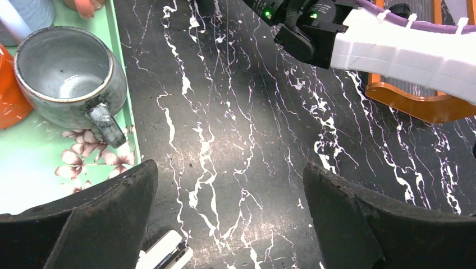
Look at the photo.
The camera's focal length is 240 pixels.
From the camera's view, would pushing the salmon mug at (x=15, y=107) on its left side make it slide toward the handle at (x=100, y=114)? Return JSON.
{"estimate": "yes"}
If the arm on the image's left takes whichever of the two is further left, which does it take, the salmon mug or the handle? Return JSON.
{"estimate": "the salmon mug"}
